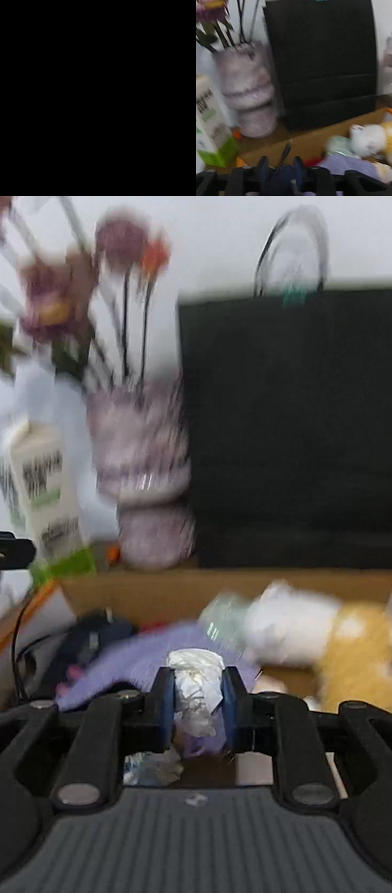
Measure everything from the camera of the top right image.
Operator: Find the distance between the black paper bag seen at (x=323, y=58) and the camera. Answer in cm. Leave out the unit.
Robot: 37.0
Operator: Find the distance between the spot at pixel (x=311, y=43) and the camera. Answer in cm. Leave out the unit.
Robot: 35.6
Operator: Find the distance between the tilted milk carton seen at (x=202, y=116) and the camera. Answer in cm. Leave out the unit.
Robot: 28.7
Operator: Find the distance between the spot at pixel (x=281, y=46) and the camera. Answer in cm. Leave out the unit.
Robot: 35.0
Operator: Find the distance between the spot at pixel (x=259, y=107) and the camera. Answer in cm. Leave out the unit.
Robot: 40.0
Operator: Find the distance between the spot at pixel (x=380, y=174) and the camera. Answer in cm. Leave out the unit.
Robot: 21.4
